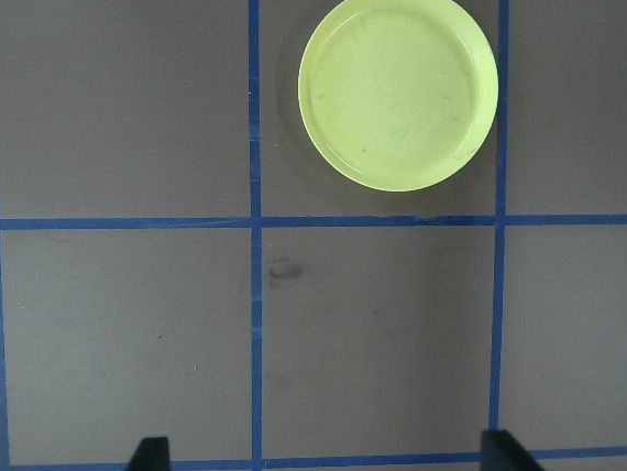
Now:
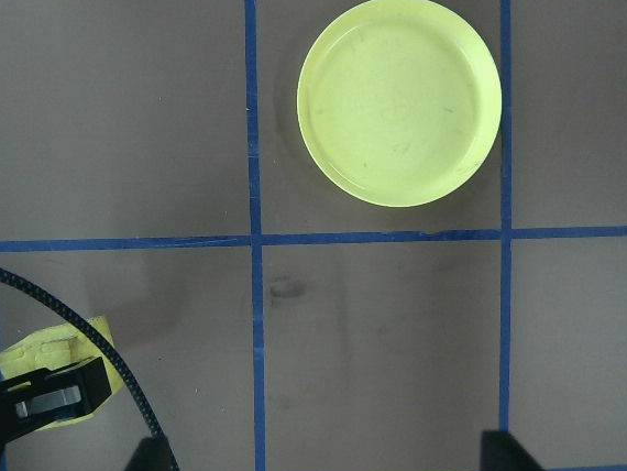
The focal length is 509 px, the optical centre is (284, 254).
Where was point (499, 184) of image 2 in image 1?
[495, 171]
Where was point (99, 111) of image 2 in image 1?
[104, 93]
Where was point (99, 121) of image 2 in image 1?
[103, 102]
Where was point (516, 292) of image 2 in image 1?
[509, 277]
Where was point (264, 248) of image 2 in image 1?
[264, 230]
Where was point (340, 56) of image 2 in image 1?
[341, 43]
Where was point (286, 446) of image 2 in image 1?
[282, 424]
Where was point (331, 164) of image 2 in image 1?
[330, 149]
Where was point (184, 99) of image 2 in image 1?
[187, 82]
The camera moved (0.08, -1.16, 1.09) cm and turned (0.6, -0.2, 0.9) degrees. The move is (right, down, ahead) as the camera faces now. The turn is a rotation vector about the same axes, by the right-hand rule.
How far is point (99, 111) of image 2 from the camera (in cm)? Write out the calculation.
In image 1: (104, 93)
Lens distortion: small
With the camera's turn undone = (104, 93) rotated by (-0.6, 0.2, -0.9) degrees = (104, 102)
Shift in y = 102 - 111 = -9 px, too small to triangulate
Depth by eye ≈ 46.1 cm
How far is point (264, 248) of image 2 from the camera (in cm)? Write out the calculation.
In image 1: (264, 230)
Lens distortion: small
With the camera's turn undone = (264, 230) rotated by (-0.6, 0.2, -0.9) degrees = (265, 236)
Shift in y = 236 - 248 = -12 px
Pixels from centre = 236 - 254 = -18 px
Depth = (focal length × move down - pixels from centre × move ahead) / shift = (509 × (-1.16) - (-18) × 1.09) / (-12) = (-590.44 - (-19.62)) / (-12) = -570.82 / (-12) = 47.6 cm
